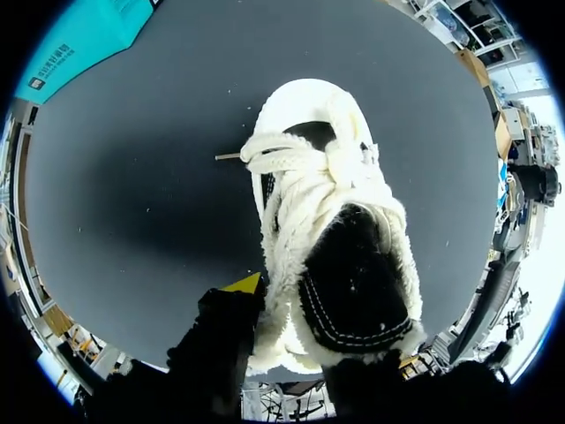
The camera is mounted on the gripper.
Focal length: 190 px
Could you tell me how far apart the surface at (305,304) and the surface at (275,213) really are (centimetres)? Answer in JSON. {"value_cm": 5.0}
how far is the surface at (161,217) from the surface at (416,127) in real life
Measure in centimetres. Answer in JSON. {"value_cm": 29.4}
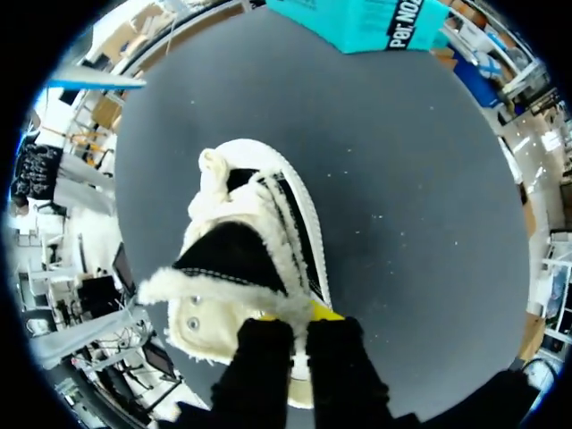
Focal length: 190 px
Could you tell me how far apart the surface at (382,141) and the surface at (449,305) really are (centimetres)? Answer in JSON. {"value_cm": 21.9}
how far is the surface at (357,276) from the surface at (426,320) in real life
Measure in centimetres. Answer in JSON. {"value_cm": 11.6}
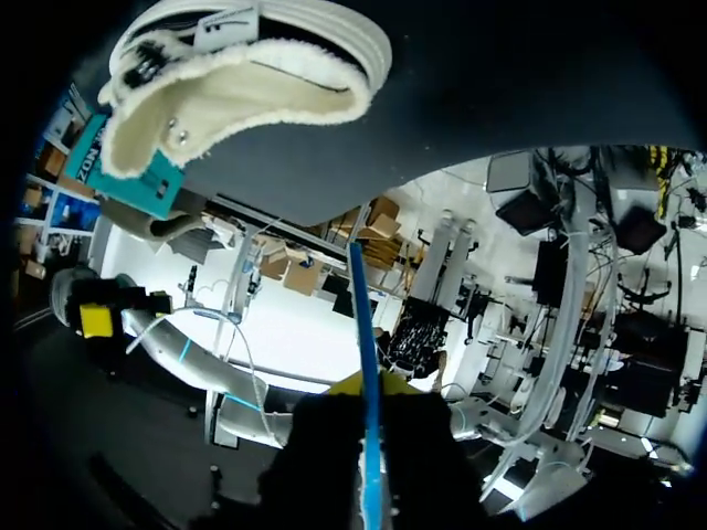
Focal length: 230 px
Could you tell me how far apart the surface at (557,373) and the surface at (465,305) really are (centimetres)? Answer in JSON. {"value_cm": 289.4}
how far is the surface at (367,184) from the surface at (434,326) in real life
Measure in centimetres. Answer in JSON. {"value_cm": 160.4}
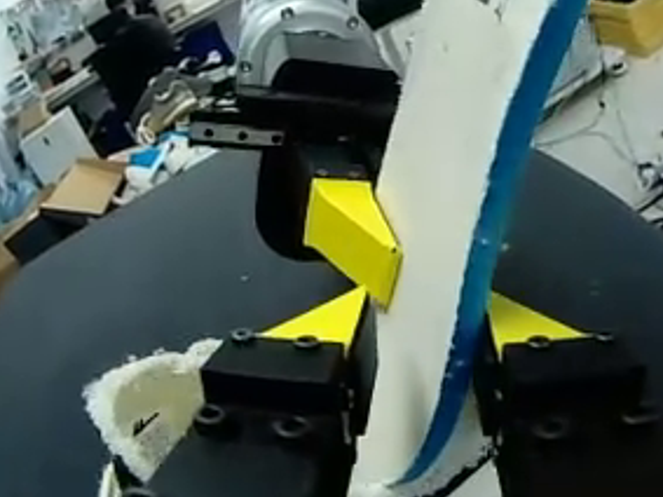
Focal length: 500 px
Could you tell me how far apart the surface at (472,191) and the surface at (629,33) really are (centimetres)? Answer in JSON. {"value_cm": 215.3}
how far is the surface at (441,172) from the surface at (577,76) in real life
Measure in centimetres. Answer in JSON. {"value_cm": 184.6}
